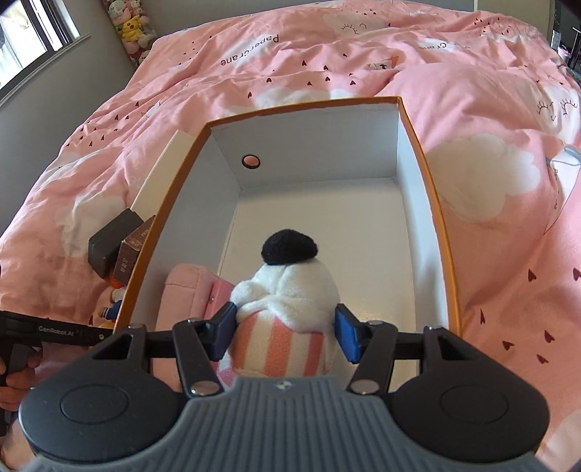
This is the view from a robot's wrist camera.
Question: In terms of depth, which comes first from the camera: the spot at pixel (289, 300) or the spot at pixel (127, 53)? Tell me briefly.
Answer: The nearer one is the spot at pixel (289, 300).

Question: How far away from the viewer does the spot at pixel (438, 203) sit in centimeters? Tell me briefly.
Answer: Maybe 15.7 centimeters.

Question: Give me the depth of the white plush dog at (291, 291). (in centimeters) Tell me briefly.
Answer: I'd say 13.6 centimeters.

Question: Would you say the spot at pixel (349, 250) or the spot at pixel (494, 338) is farther from the camera? Tell me briefly.
Answer: I think the spot at pixel (349, 250).

